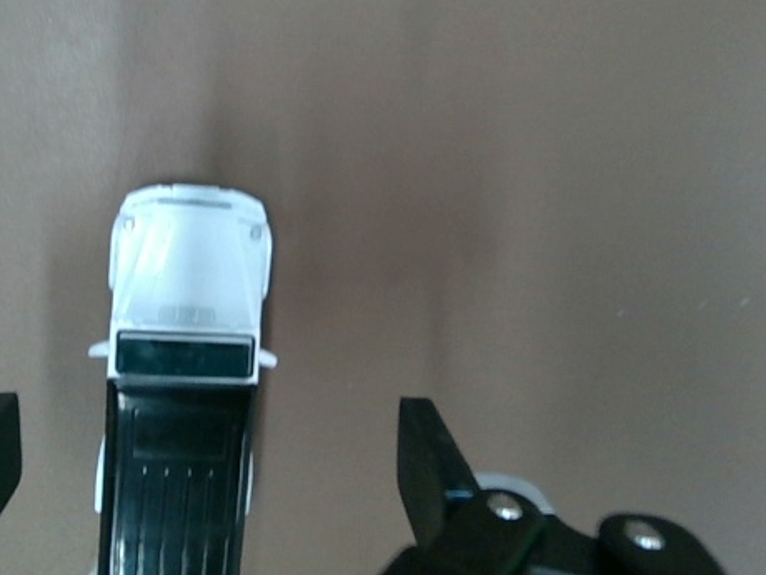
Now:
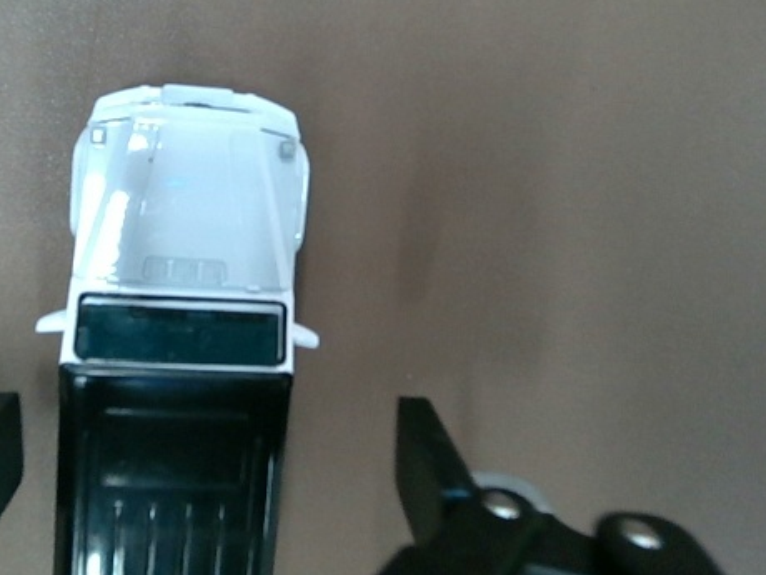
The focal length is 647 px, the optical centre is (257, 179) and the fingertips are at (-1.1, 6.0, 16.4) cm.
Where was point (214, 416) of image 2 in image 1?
[206, 411]
